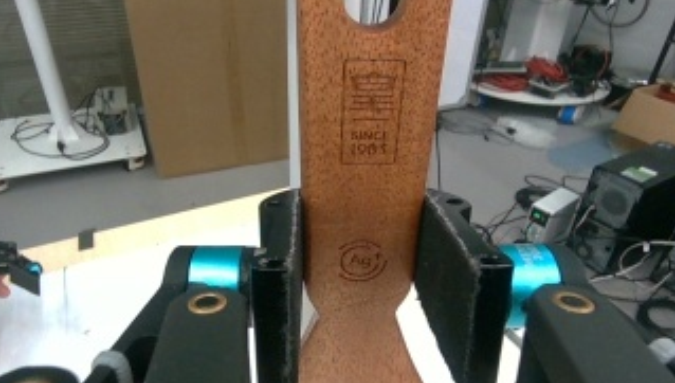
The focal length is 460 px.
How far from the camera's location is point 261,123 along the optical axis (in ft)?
6.983

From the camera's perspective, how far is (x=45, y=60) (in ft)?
6.179

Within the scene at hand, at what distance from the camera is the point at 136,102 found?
7.953 ft

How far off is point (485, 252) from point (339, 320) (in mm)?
41

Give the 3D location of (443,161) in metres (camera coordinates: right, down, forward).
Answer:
(0.519, -0.144, 2.312)

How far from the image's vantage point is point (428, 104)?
8.7cm

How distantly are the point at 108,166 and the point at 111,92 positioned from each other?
457mm

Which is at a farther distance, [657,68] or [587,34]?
[587,34]

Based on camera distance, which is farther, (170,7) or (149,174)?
(149,174)

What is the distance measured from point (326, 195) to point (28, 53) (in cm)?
271.6

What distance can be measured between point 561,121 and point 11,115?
3.059 metres

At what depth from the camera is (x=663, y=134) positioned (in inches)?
88.95

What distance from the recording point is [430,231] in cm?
9.4

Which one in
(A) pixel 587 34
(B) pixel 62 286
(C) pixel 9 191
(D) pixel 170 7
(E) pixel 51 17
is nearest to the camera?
(B) pixel 62 286

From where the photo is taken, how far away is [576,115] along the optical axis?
9.237 feet

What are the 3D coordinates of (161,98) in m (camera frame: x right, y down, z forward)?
(-0.732, -0.387, 1.892)

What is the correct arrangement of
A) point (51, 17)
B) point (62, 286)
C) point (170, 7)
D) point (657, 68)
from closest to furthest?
point (62, 286)
point (170, 7)
point (51, 17)
point (657, 68)

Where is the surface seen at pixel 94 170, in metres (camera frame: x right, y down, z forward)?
(-1.133, -0.099, 2.083)

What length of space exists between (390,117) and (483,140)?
2573 mm

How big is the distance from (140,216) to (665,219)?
1905 mm

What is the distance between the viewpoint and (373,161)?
0.296 feet

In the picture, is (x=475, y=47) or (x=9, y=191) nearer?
(x=9, y=191)

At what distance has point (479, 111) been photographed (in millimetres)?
2863
